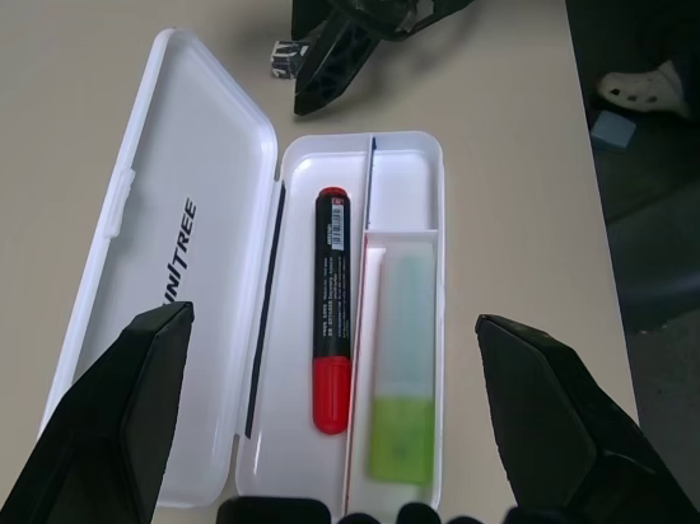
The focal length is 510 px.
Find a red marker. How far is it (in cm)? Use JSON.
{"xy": [332, 242], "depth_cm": 24.9}
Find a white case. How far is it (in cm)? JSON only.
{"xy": [194, 171], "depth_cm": 23.1}
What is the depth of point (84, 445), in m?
0.08
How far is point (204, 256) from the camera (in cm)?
23.2
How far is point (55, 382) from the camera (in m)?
0.17
